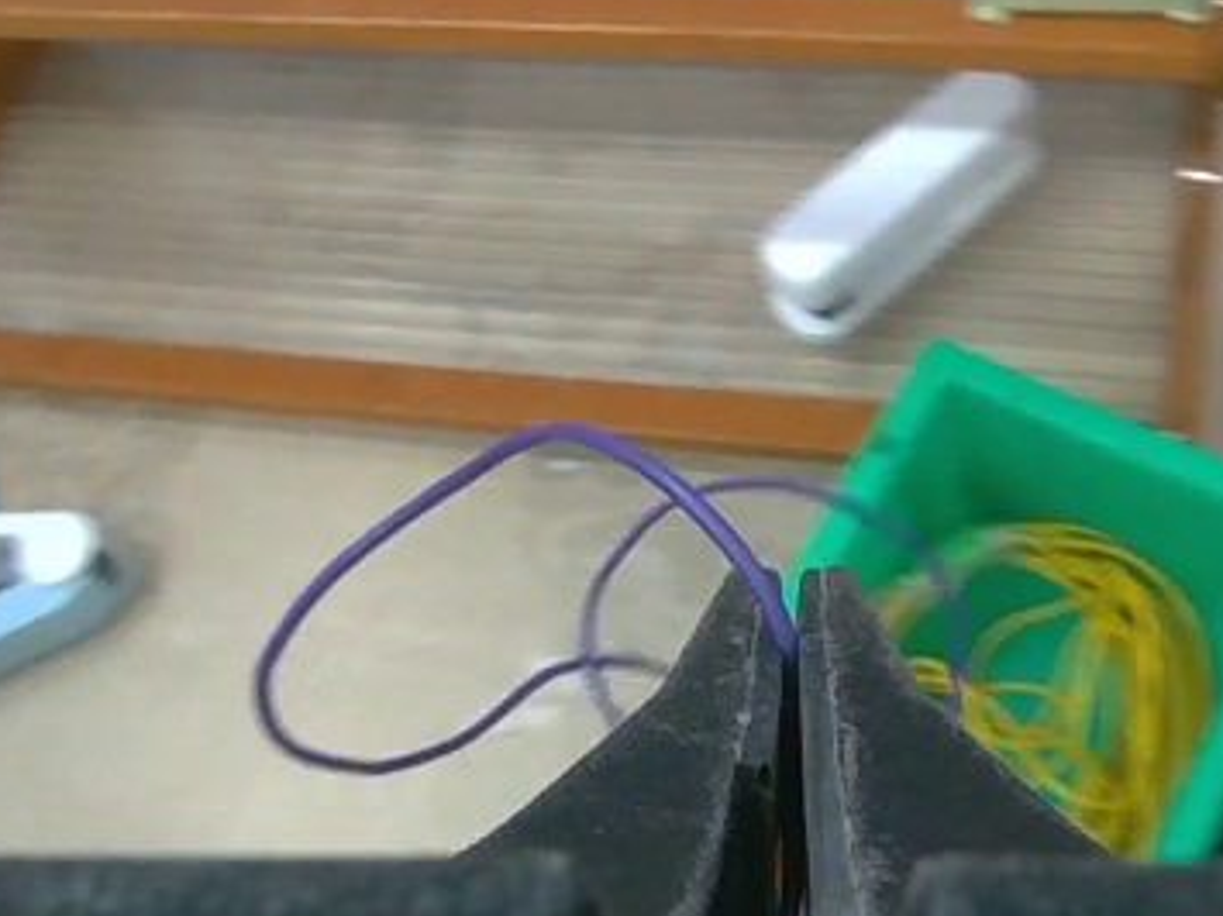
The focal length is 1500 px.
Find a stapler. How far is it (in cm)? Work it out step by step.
Position in the image: (32, 566)
Edge pixels: (22, 516), (27, 667)
Span in the image = sqrt((27 - 22)^2 + (667 - 516)^2) = 151 px
Physical span: about 4.9 cm
Distance = focal length * physical span / span in the image = 1500 * 4.9 / 151 = 48.7 cm
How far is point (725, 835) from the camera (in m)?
0.081
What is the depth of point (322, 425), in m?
0.520
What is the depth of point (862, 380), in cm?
49.4
